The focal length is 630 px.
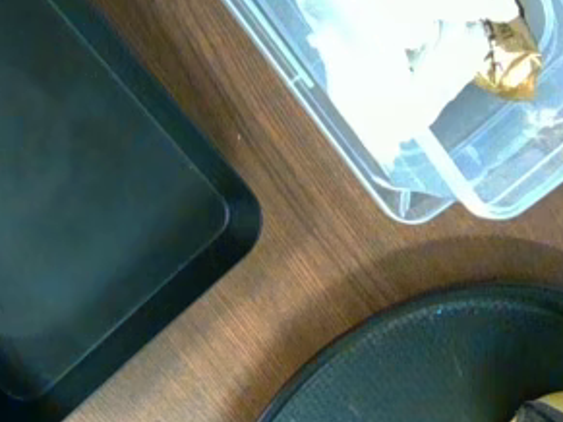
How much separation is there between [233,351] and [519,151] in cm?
21.0

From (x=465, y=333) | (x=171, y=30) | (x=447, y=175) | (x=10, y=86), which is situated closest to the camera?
(x=447, y=175)

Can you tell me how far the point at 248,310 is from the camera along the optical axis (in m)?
0.380

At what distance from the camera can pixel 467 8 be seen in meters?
0.362

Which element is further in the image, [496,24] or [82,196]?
[496,24]

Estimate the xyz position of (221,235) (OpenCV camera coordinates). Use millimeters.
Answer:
(-36, 14, 370)

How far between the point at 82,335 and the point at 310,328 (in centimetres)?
13.8

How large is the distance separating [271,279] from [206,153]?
0.086m

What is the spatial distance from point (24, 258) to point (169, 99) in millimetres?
121

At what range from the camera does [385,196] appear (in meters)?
0.397

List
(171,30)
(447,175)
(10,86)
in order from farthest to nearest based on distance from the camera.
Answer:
(171,30)
(10,86)
(447,175)

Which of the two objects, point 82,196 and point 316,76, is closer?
point 82,196

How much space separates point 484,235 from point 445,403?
0.111 m

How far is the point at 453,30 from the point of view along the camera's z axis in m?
0.366

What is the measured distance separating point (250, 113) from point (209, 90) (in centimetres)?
2.8

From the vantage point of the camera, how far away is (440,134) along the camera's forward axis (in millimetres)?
406

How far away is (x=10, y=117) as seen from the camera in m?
0.333

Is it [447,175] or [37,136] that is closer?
[447,175]

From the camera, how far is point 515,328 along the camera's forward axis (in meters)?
0.427

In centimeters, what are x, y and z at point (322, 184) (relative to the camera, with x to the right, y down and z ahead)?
(2.3, -1.6, 38.8)

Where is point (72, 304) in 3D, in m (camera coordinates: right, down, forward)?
(-0.120, 0.054, 0.349)

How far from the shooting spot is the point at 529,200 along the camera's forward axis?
315 millimetres

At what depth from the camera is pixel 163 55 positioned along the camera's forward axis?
14.00 inches
